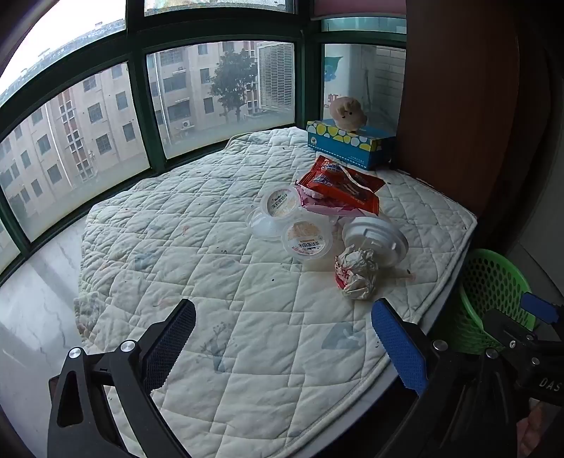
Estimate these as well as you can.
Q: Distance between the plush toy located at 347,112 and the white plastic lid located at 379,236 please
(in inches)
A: The Euclidean distance from the plush toy located at 347,112 to the white plastic lid located at 379,236 measures 14.3 inches.
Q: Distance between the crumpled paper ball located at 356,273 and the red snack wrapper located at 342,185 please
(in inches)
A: The Euclidean distance from the crumpled paper ball located at 356,273 to the red snack wrapper located at 342,185 measures 5.0 inches.
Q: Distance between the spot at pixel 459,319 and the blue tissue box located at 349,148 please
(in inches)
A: The Euclidean distance from the spot at pixel 459,319 to the blue tissue box located at 349,148 measures 19.4 inches.
